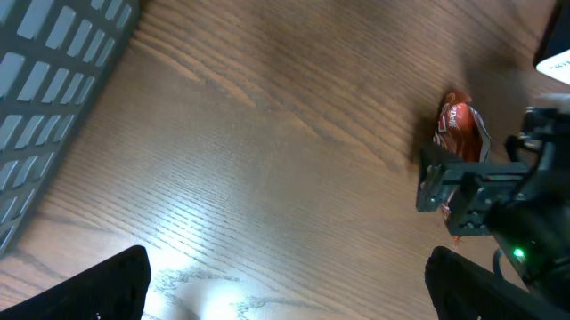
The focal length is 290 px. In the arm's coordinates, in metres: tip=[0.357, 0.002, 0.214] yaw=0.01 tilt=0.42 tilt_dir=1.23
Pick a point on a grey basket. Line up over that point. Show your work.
Grey basket: pixel (64, 36)
Where the gripper would land: (255, 177)
Error right in the image ≈ -0.125 m
Error up in the image ≈ 0.105 m
Image right, in the arm's axes = (cos(yaw), sin(yaw)) = (cos(0.01), sin(0.01)) = (1.000, 0.010)
Image up, in the arm's axes = (-sin(yaw), cos(yaw)) = (-0.010, 1.000)
Move = error right · image right + error up · image up = -0.125 · (1.000, 0.010) + 0.105 · (-0.010, 1.000) = (-0.126, 0.104) m
Target = tip + move = (0.357, 0.002) + (-0.126, 0.104) = (0.231, 0.106) m
Distance to move = √((-0.126)² + 0.104²) = 0.163 m
Lined up to begin with (within 0.02 m)? 0.163 ≥ 0.02, so no
